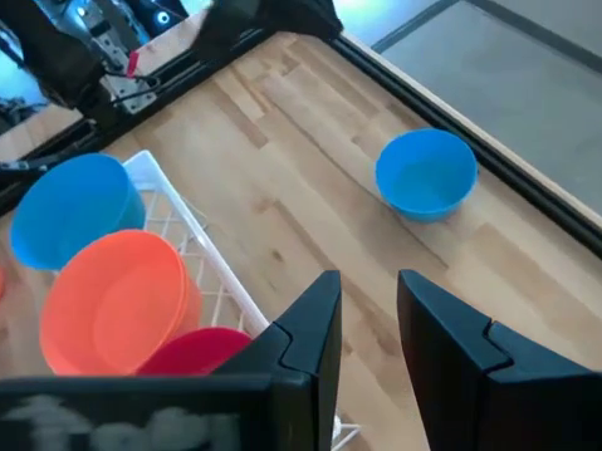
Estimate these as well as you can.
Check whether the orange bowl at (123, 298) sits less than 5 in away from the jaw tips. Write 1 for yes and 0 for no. 0
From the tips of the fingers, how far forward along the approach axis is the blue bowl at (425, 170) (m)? 0.422 m ahead.
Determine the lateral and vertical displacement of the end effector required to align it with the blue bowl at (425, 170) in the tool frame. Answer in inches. It's 3.9 in right and 2.6 in down in the gripper's frame.
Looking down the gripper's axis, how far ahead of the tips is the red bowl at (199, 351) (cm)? Close to 14.7 cm.
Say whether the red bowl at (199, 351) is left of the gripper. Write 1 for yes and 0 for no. 1
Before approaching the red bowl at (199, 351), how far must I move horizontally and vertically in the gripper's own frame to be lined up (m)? To line the gripper up with the red bowl at (199, 351) in its own frame, it should move 0.111 m left and 0.134 m down.
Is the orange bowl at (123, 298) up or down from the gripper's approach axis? You'd move down.
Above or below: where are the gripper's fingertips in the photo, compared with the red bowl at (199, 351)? In the photo, the gripper's fingertips are above the red bowl at (199, 351).
